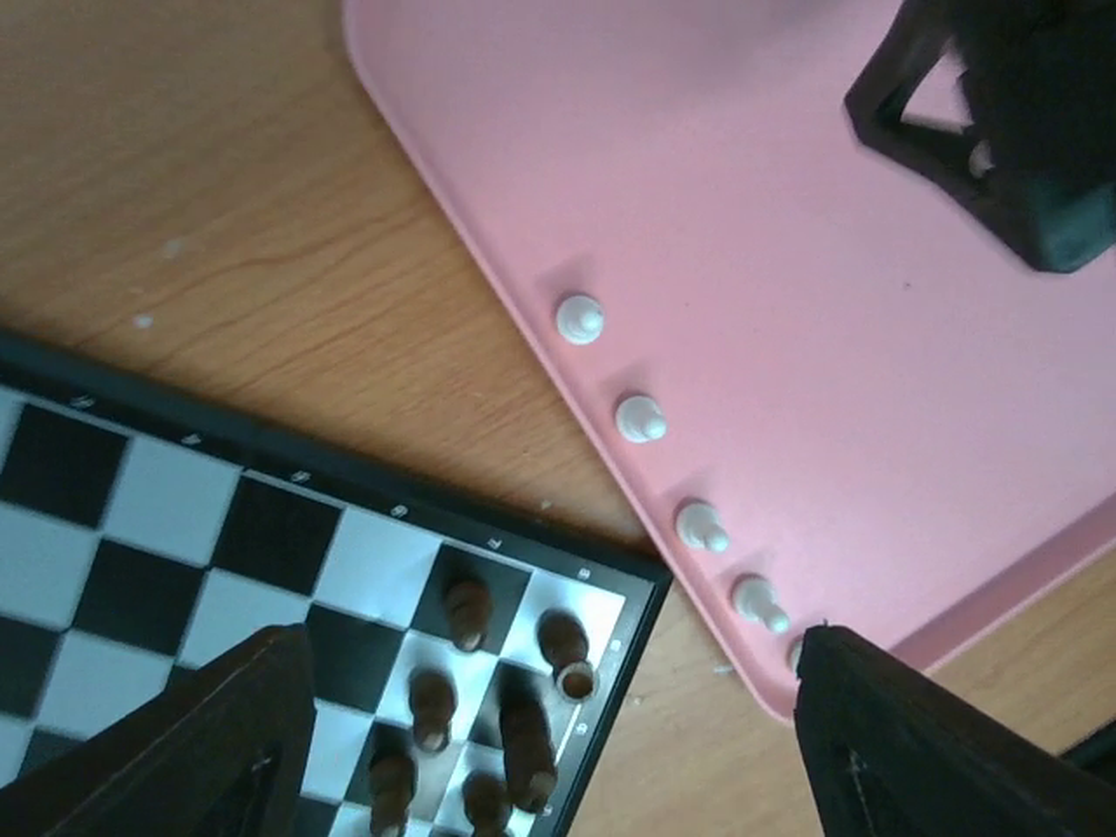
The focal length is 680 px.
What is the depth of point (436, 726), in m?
0.201
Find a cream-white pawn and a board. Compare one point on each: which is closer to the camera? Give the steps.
Cream-white pawn: pixel (754, 593), depth: about 24.5 cm
Board: pixel (171, 523), depth: about 20.4 cm
Compare the depths: 20.4 < 24.5
Answer: board
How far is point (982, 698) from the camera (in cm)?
27.2
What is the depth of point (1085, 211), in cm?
12.3
